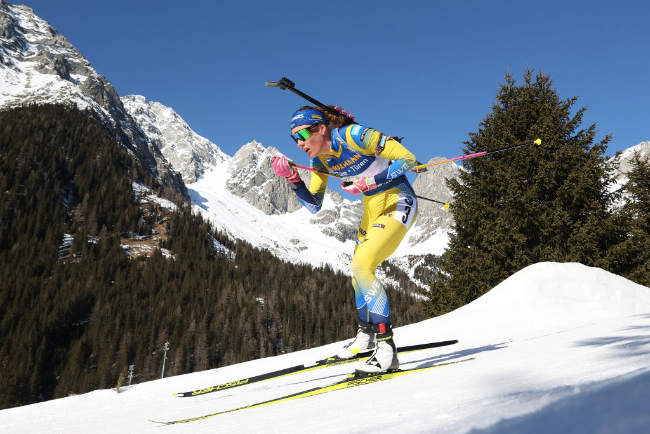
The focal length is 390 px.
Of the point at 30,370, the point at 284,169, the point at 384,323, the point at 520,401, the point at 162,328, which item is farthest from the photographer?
the point at 162,328

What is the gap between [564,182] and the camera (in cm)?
1296

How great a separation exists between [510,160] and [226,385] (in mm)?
13512

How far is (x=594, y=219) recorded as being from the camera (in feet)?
41.4

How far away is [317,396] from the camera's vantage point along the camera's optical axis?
3.03 meters

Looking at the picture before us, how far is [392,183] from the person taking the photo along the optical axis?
171 inches

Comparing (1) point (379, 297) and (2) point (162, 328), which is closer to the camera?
(1) point (379, 297)

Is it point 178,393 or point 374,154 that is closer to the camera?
point 374,154

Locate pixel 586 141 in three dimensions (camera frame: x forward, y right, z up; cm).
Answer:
(1385, 938, 271)

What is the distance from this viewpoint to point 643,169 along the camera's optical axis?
16.0 m

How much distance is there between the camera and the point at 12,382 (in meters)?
55.1

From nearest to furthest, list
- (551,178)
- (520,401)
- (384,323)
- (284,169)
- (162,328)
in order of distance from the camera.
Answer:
(520,401), (384,323), (284,169), (551,178), (162,328)

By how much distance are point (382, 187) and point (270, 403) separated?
8.08 ft

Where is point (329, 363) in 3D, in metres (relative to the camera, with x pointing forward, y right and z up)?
(4.97, 0.06, -1.88)

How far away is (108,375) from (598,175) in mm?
72189

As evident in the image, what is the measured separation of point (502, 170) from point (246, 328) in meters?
71.5

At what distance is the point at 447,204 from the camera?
681cm

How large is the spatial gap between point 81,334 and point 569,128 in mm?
85222

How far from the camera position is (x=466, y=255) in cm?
1488

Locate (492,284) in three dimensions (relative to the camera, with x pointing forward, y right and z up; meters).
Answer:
(13.45, 5.86, -2.37)

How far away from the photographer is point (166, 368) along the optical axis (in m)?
68.4

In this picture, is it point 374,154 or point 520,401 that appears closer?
point 520,401

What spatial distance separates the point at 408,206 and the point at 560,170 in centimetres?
1180
